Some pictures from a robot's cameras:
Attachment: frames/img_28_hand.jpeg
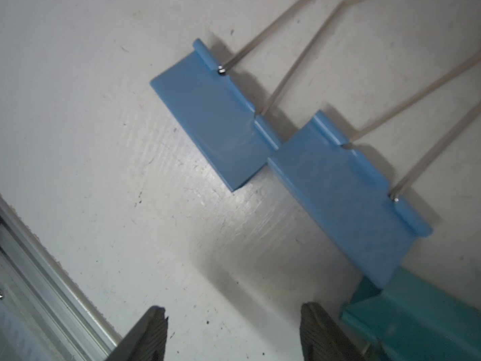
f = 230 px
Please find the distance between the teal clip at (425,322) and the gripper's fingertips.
Right now, the teal clip at (425,322) is 0.065 m from the gripper tips.

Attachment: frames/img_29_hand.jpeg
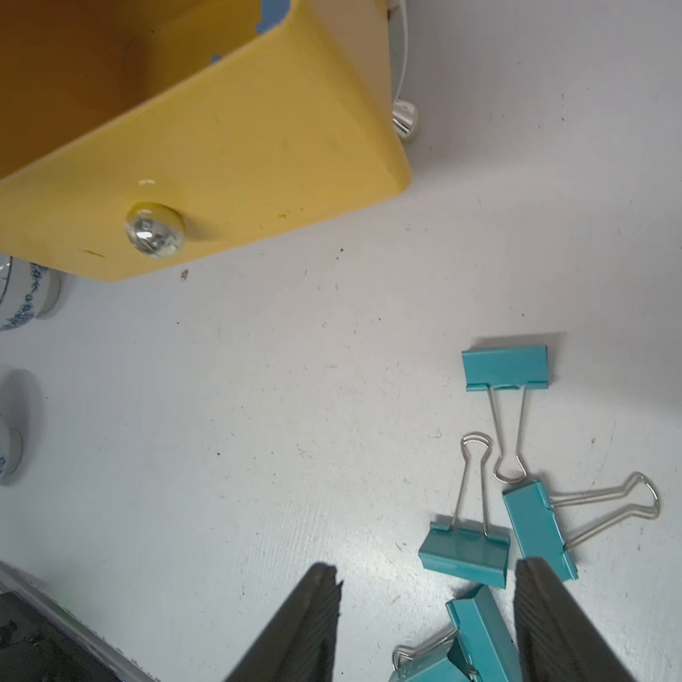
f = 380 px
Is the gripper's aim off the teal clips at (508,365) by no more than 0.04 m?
no

